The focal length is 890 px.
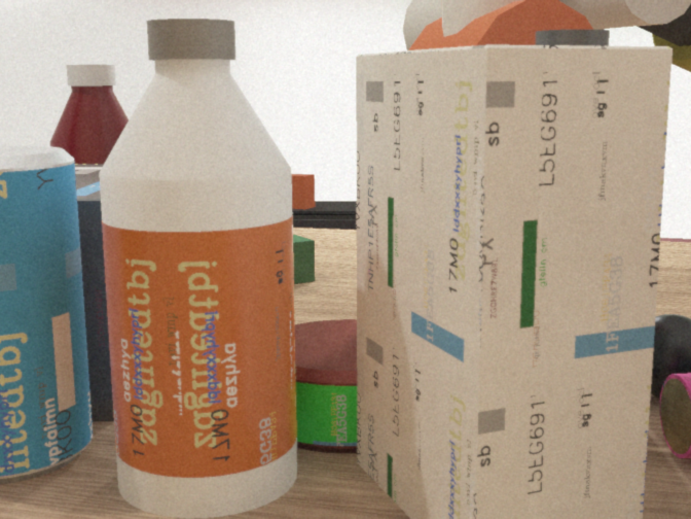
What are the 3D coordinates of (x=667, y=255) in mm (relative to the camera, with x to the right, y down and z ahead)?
(272, -3, 754)

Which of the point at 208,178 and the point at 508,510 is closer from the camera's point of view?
the point at 508,510

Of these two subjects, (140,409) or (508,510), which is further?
(140,409)

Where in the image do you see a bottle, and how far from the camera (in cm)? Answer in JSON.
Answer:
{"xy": [199, 287], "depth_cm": 29.2}

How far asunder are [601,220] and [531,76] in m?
0.048

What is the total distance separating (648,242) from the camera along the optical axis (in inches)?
10.46

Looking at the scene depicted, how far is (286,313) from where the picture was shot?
317mm

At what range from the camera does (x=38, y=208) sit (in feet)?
1.058

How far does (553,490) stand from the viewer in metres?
0.270

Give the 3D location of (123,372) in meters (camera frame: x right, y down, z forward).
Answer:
(-0.076, 0.039, 0.308)

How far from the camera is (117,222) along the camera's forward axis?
29.7cm

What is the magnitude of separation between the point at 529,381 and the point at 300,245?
1.337 feet

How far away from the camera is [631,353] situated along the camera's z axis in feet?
0.890

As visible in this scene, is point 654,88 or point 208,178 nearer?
point 654,88

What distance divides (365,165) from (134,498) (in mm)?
144

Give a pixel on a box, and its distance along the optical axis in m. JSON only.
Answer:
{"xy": [509, 276], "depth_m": 0.250}

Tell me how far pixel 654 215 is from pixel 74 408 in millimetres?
225

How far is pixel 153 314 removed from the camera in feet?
0.970

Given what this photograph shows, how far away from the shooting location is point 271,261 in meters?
0.305
